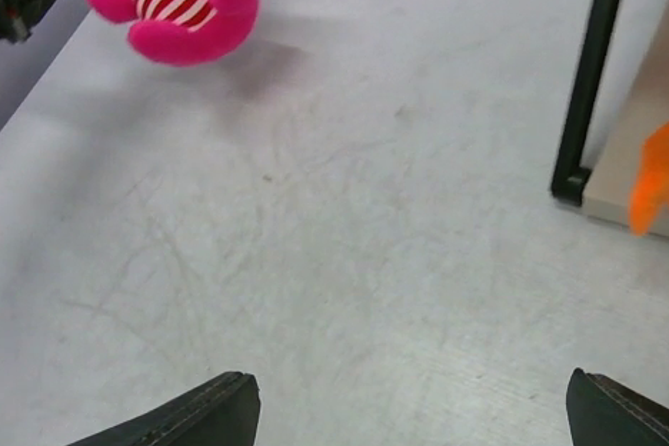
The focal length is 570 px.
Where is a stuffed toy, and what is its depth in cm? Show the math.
Position in the image: (192, 10)
Opposite edges: (102, 15), (256, 15)
Apparent size = 256 − 102 = 154 px
Real size ≈ 13.1 cm
Distance from the camera = focal length × real size / apparent size = 570 × 13.1 / 154 = 48.5 cm
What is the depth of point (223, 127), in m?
0.531
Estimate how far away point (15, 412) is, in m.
0.482
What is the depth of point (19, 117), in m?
0.643
